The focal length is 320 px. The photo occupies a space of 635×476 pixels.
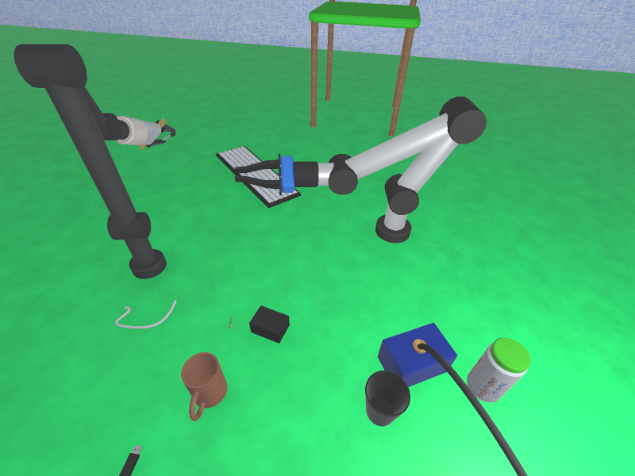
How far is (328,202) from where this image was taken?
43.72 inches

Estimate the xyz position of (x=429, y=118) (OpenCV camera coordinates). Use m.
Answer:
(0.588, -0.626, 1.684)

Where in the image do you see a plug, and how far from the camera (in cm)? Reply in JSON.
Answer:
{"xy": [131, 462], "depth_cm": 53.9}

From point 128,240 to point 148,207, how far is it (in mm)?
337

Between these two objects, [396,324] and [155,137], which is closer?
[396,324]

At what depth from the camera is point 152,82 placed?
6.590 feet

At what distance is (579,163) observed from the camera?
4.452 ft

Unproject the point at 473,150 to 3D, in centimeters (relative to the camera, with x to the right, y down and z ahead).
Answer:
(69.2, -38.9, 142.7)

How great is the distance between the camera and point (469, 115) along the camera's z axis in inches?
28.04

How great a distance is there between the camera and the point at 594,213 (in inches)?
43.21

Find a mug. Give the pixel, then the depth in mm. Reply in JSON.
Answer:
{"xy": [201, 375], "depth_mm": 641}

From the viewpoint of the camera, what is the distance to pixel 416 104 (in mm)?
1835

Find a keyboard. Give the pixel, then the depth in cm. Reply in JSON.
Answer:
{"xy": [249, 158], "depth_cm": 129.4}

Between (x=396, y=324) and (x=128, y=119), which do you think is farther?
(x=128, y=119)

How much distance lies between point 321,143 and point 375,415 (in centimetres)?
114.9

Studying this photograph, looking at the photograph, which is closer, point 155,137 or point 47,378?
point 47,378

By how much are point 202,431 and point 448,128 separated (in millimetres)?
808

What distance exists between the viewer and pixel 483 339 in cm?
73.3

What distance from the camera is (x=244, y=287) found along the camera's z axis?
0.83 meters

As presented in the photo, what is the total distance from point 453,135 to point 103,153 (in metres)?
0.75
